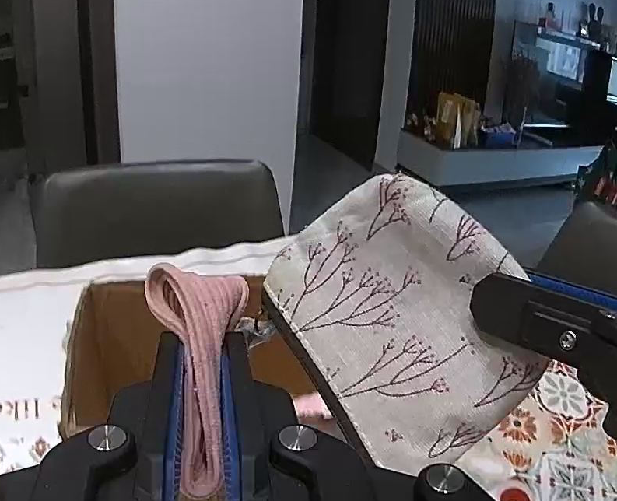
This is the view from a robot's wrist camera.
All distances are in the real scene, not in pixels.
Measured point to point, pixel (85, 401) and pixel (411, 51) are 2.605 m apart.
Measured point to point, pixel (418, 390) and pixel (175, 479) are 0.087 m apart.
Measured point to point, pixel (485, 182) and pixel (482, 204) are 0.156 m apart.
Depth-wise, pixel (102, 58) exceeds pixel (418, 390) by 1.018 m.
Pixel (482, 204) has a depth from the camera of 2.709 m.
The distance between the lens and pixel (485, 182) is 2.606 m.
